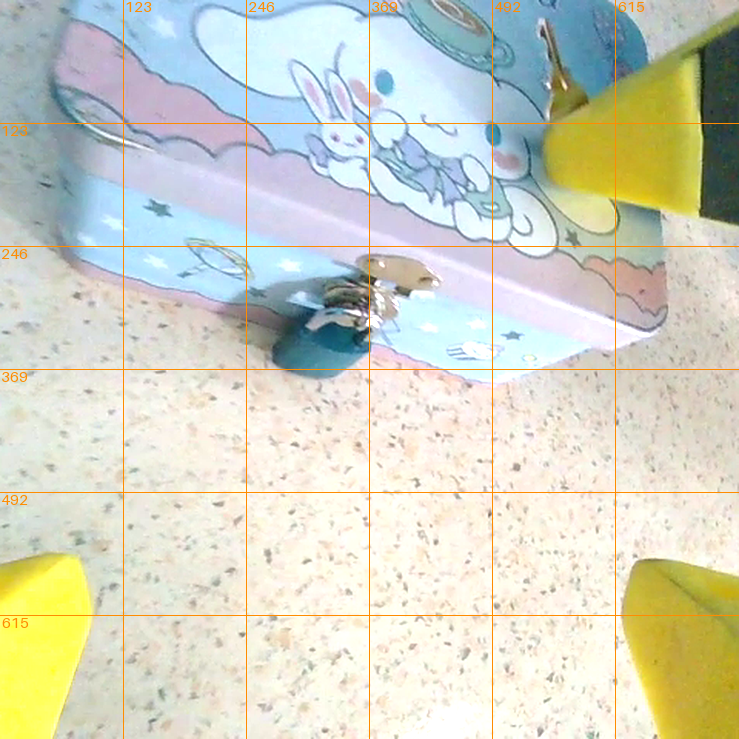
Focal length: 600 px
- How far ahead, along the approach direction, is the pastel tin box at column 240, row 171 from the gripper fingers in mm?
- 66 mm.
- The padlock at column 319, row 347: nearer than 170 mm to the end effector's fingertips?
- Yes.
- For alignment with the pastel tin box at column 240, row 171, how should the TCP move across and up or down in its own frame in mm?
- 25 mm left / 52 mm up.
